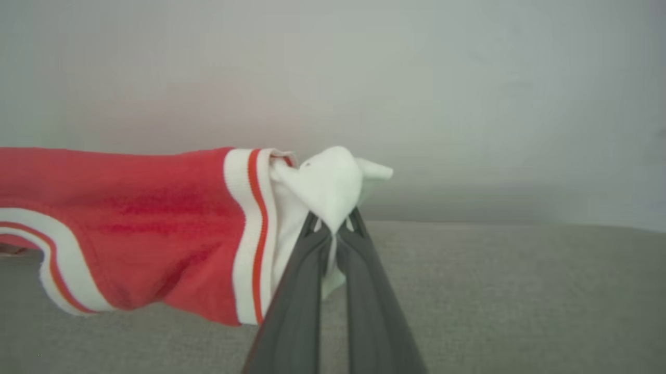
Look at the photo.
### Is it more than 90 centimeters from the camera to pixel [439, 194]? True or false?
False.

### How far is pixel [259, 35] from where the picture was taken? (in cm) Reply in plain English.
The distance from the camera to pixel [259, 35] is 23.0 centimeters.

### How far does pixel [580, 210] lie from the point of view of this shot? (in cm) Reply in plain English.
From the viewpoint of this photo, pixel [580, 210] is 38.7 centimeters away.

